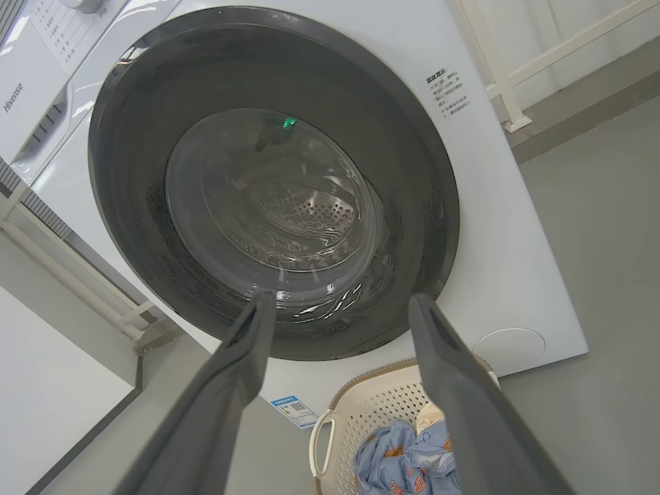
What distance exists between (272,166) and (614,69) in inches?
48.22

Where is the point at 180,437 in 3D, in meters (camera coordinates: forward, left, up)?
(0.062, 0.027, -0.035)

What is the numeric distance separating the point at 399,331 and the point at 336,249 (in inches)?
6.00

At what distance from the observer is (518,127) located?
43.20 inches

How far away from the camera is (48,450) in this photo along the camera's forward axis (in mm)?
1353

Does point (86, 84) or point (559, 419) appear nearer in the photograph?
point (86, 84)

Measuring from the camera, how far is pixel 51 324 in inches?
50.52

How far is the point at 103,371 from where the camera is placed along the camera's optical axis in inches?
53.41

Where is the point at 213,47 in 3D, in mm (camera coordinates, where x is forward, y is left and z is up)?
(325, 113, 194)

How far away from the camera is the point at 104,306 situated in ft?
5.59

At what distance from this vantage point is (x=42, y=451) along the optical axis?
134.6 cm

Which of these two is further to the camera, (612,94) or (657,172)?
(612,94)

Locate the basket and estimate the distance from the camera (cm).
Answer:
(372,405), 61.0 cm

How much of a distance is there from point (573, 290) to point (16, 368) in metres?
1.81

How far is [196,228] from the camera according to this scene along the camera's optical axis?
0.51m

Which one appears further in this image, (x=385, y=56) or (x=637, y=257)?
(x=637, y=257)

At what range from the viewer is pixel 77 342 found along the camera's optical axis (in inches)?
52.58

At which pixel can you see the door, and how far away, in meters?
(126, 205), 0.459 meters

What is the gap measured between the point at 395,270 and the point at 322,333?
0.16 m
